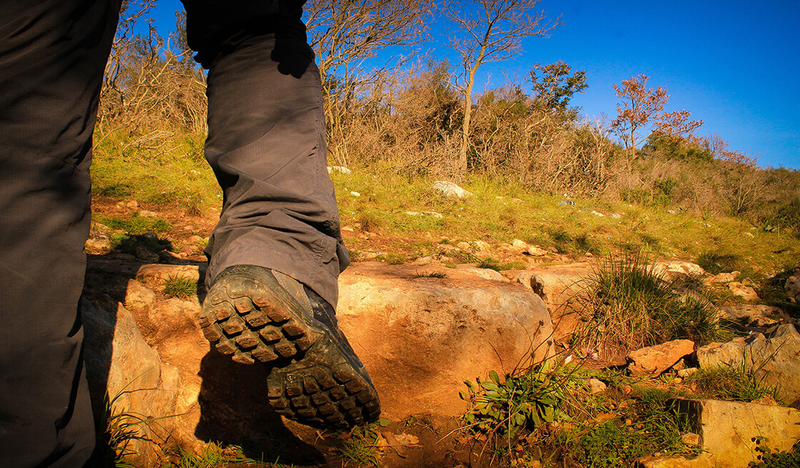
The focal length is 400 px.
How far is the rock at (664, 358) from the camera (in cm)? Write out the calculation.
Endpoints: (627, 367), (694, 350)
Actual span ≈ 37.6 cm
Span in the image = √((694 − 627)² + (367 − 350)²) = 69 px
Depth = focal length × actual span ÷ span in the image = 400 × 37.6 ÷ 69 = 218.0 cm
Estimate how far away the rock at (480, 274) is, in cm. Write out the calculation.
Endpoints: (457, 268), (507, 278)
Actual span ≈ 34.8 cm
Span in the image = √((507 − 457)² + (278 − 268)²) = 51 px
Depth = focal length × actual span ÷ span in the image = 400 × 34.8 ÷ 51 = 272.9 cm
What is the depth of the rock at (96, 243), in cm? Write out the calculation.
Endpoints: (84, 246), (111, 246)
Actual span ≈ 17.0 cm
Span in the image = 111 − 84 = 27 px
Depth = focal length × actual span ÷ span in the image = 400 × 17.0 ÷ 27 = 251.9 cm
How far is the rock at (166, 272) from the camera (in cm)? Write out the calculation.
Endpoints: (135, 275), (205, 275)
Actual span ≈ 32.1 cm
Span in the image = 205 − 135 = 70 px
Depth = focal length × actual span ÷ span in the image = 400 × 32.1 ÷ 70 = 183.4 cm
